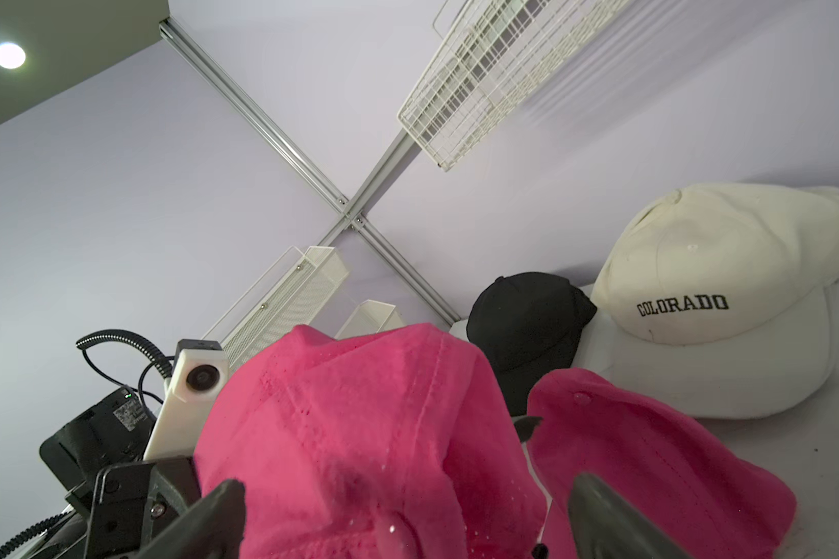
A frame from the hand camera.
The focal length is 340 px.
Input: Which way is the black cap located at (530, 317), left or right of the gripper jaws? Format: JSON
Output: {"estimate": "right"}
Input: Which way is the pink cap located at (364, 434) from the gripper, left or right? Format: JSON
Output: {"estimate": "left"}
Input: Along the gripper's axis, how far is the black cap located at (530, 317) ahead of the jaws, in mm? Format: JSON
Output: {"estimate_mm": 376}
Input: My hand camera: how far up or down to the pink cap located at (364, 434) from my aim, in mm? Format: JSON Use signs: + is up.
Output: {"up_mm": 2}
